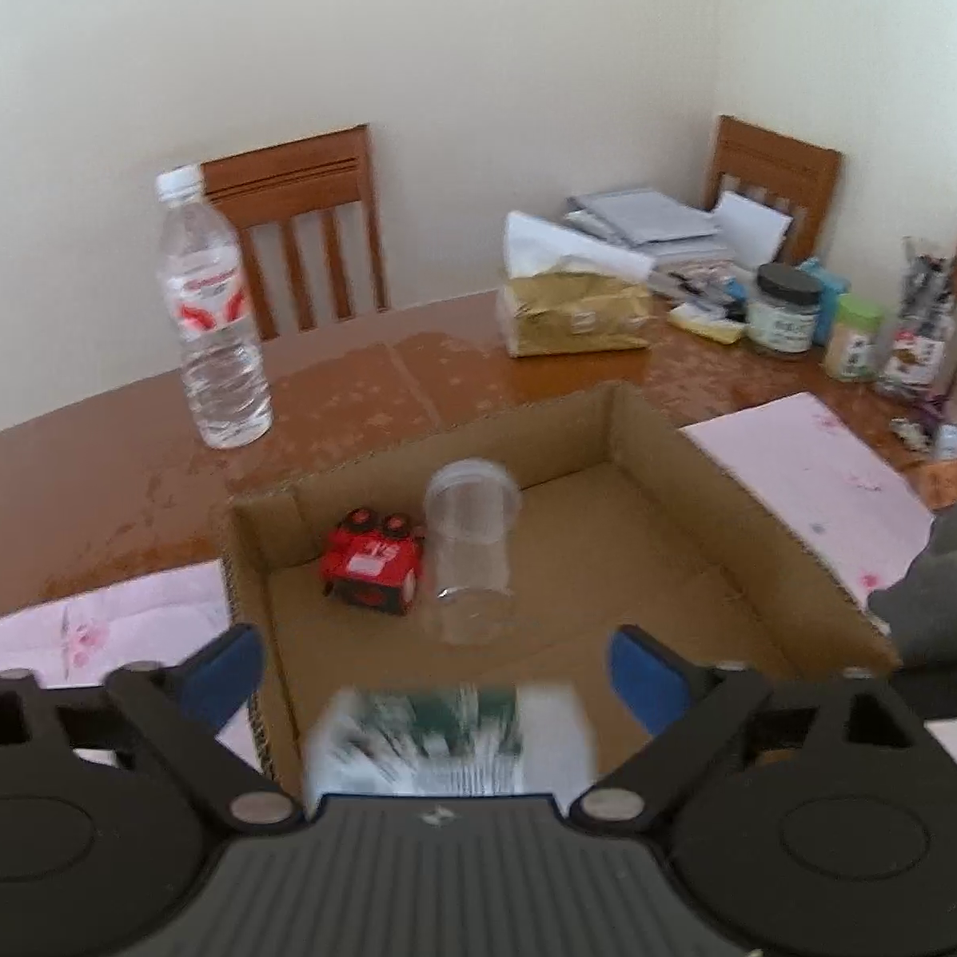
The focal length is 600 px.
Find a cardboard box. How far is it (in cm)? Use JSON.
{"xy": [632, 525], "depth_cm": 34.5}
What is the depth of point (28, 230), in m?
0.87
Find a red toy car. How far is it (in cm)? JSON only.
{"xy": [370, 565], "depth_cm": 30.0}
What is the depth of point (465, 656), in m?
0.29
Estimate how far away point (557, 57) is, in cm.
102.5
